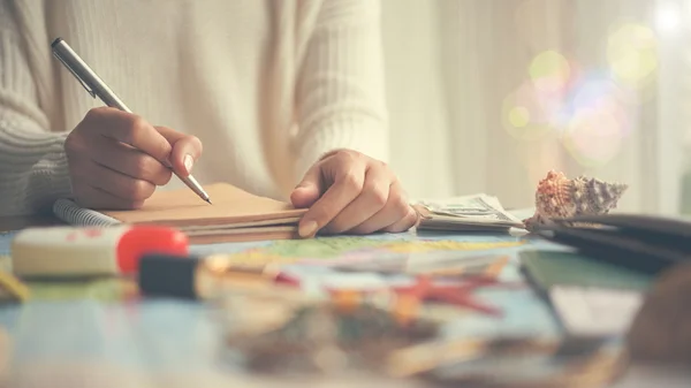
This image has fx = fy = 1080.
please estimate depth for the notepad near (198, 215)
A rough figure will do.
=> 832 mm.
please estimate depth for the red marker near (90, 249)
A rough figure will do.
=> 630 mm.
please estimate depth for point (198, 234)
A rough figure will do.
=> 786 mm.
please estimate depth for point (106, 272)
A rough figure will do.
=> 630 mm.
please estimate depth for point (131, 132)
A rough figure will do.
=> 908 mm.
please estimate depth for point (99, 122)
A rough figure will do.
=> 936 mm.
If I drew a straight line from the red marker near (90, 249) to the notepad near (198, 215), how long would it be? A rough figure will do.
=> 206 mm.
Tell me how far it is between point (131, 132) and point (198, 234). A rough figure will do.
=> 164 mm.
